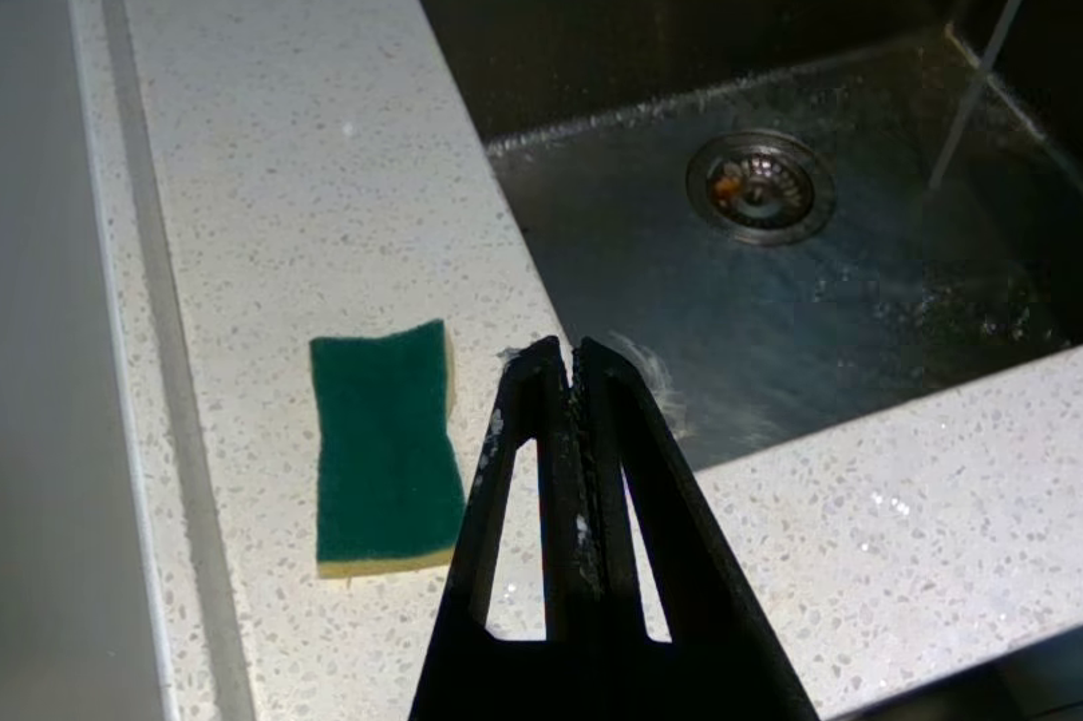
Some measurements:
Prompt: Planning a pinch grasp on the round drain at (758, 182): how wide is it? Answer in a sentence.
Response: The span of the round drain at (758, 182) from edge to edge is 118 millimeters.

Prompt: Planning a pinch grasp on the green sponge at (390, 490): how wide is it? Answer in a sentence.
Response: The span of the green sponge at (390, 490) from edge to edge is 51 millimeters.

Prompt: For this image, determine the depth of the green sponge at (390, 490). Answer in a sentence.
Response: The green sponge at (390, 490) is at a depth of 329 millimeters.

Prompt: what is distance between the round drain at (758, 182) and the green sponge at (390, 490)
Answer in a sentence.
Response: The vector from the round drain at (758, 182) to the green sponge at (390, 490) has a length of 505 millimeters.

